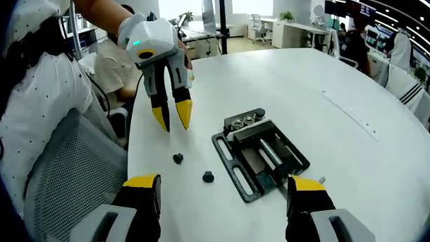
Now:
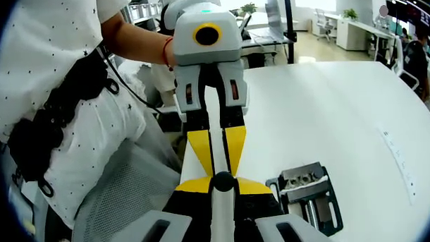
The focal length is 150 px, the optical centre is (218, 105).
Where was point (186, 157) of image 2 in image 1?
[131, 133]
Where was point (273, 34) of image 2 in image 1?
[207, 31]
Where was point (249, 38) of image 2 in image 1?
[185, 35]
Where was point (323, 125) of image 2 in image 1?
[257, 91]
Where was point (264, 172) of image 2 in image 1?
[208, 130]
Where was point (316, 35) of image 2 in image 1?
[252, 39]
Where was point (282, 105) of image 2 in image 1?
[216, 81]
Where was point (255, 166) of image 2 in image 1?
[199, 127]
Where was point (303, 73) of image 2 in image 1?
[235, 59]
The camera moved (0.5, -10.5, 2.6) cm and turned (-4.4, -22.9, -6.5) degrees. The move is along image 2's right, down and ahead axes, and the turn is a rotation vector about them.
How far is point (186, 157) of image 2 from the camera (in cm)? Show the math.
Match in image 1: (131, 133)
Lens distortion: too large to triangulate
Depth: about 35.5 cm
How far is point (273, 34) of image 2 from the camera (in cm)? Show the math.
Match in image 1: (207, 31)
Lens distortion: too large to triangulate
Depth: about 67.4 cm
